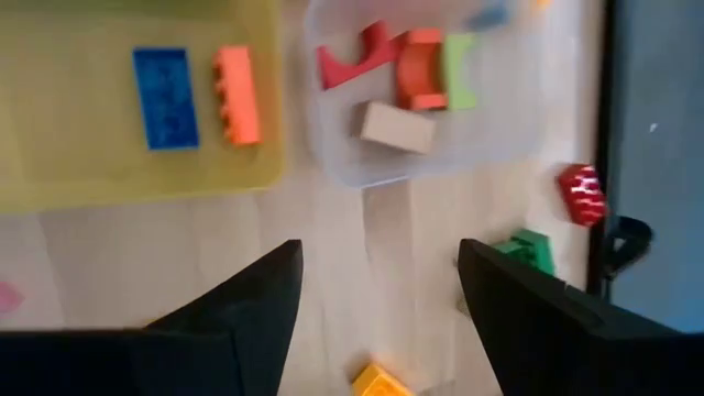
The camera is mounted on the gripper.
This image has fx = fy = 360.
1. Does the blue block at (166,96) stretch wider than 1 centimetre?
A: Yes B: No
A: Yes
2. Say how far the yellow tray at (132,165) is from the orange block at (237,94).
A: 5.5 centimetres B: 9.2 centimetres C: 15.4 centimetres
B: 9.2 centimetres
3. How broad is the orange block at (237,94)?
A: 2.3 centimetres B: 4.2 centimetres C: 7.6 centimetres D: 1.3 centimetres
A: 2.3 centimetres
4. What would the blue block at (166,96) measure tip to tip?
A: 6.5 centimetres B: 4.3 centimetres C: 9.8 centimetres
A: 6.5 centimetres
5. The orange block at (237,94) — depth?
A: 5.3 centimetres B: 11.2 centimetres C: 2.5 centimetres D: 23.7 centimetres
D: 23.7 centimetres
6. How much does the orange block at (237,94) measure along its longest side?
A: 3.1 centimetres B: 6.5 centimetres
B: 6.5 centimetres
